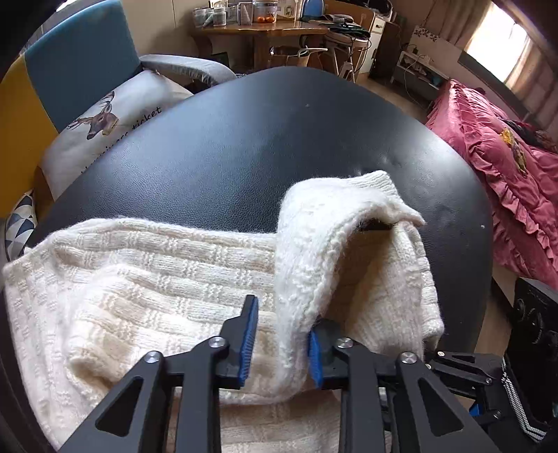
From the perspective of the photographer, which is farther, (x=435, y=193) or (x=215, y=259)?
(x=435, y=193)

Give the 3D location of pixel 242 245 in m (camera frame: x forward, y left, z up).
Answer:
(0.157, 0.026, -0.002)

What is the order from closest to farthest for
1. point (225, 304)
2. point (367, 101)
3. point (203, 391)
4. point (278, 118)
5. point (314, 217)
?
point (203, 391)
point (314, 217)
point (225, 304)
point (278, 118)
point (367, 101)

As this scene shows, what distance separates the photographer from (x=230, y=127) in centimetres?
24.2

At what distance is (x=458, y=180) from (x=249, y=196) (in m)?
0.330

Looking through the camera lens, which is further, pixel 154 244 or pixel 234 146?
pixel 234 146

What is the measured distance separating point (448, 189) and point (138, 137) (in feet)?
1.508

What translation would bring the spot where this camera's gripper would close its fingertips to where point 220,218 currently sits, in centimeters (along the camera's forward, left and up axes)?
(5.7, 5.2, 5.7)

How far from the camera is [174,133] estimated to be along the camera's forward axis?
0.771 feet

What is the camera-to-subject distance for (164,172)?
0.679 feet

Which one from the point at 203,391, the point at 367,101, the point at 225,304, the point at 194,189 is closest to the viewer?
the point at 203,391

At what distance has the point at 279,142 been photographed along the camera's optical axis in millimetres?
234

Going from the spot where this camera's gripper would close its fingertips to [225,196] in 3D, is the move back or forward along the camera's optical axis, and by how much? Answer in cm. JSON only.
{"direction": "forward", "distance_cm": 6.7}

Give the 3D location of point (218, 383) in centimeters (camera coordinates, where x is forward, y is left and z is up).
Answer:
(6.4, 2.2, -5.1)

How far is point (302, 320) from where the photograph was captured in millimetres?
90

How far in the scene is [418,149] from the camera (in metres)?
0.263

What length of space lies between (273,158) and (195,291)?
160 mm

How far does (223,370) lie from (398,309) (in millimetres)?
93

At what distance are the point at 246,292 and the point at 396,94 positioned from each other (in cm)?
224.9

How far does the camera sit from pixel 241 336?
8.3 centimetres

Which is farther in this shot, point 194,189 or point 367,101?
point 367,101

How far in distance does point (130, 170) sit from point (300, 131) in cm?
22.0

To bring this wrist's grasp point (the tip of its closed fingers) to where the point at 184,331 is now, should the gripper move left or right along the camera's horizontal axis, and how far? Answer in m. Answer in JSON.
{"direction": "left", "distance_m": 0.060}

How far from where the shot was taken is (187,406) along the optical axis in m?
0.045

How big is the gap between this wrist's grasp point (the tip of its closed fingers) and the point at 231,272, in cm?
4.1

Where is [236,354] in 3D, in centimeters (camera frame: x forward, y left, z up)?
(7.3, 1.6, -4.3)

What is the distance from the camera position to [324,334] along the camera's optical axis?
0.085 metres
